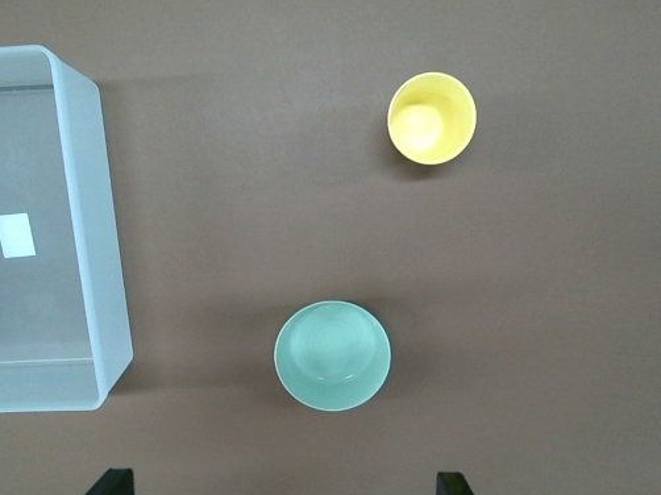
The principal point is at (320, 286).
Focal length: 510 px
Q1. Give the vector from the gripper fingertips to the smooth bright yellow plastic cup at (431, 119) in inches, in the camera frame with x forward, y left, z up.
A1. (13.9, -4.9, 9.1)

